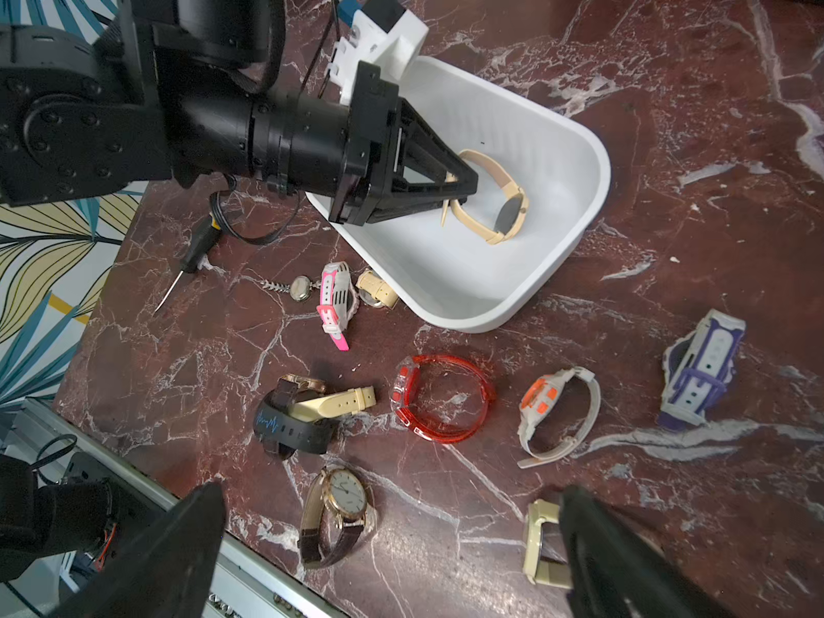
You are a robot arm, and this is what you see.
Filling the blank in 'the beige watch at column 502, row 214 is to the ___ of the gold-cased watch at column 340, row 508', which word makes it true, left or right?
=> right
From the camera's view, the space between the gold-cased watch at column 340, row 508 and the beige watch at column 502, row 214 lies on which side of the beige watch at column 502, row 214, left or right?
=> left
